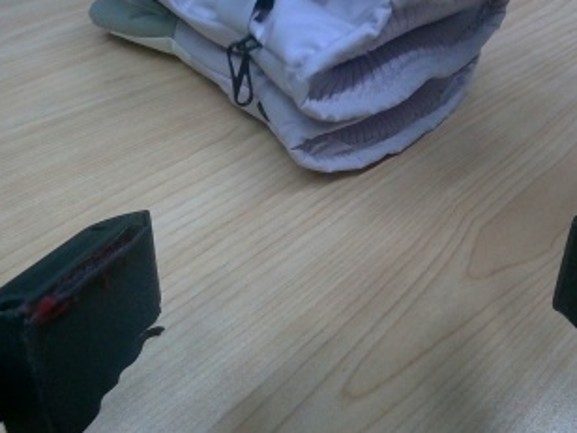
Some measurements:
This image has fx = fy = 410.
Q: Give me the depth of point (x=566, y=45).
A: 0.235 metres
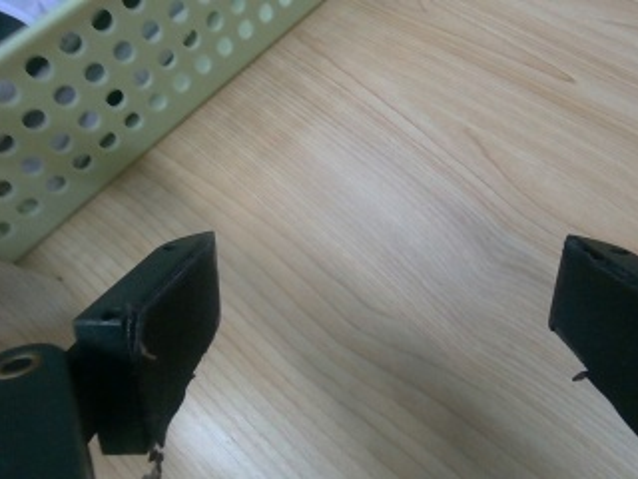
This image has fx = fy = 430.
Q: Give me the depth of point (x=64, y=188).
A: 0.207 metres
